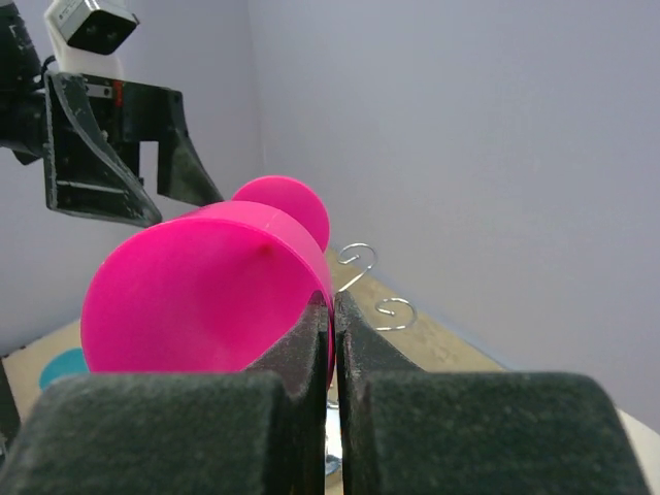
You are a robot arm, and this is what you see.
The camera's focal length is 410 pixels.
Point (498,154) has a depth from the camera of 608 millimeters.
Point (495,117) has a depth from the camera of 587 millimeters.
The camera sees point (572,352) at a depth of 662 millimeters.
